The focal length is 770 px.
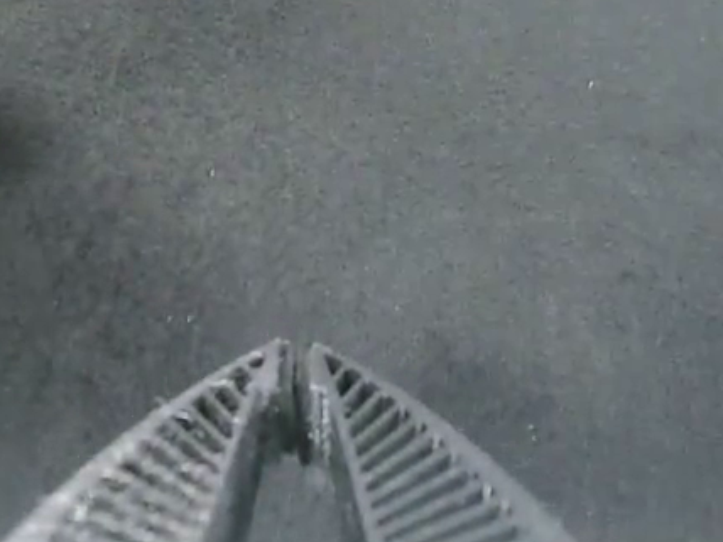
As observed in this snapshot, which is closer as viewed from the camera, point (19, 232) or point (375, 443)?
point (375, 443)

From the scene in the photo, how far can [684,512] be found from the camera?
179mm

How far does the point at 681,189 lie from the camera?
0.701 ft

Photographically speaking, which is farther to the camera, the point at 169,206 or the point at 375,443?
the point at 169,206

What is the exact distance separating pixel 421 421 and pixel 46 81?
15.4 cm

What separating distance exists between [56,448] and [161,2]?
130mm

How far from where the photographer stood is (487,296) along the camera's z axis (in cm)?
19.4

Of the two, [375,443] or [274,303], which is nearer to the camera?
[375,443]

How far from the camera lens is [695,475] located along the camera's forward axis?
18.3 cm

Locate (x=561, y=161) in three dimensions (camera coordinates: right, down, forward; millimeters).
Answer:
(55, -30, 213)

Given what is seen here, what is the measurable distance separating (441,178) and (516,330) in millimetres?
45

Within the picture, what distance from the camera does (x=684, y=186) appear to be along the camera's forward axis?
0.21m

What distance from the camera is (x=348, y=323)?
0.19 metres

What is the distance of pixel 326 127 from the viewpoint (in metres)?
0.21

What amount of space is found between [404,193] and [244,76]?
0.188ft

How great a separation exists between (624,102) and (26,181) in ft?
0.55

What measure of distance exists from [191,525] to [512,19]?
189mm

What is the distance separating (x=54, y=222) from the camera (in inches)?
7.41

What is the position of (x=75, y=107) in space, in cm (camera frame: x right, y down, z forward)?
(-7.7, -4.4, 20.4)

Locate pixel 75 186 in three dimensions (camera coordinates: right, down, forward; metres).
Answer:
(-0.073, -0.022, 0.193)

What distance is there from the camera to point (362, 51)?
0.727ft
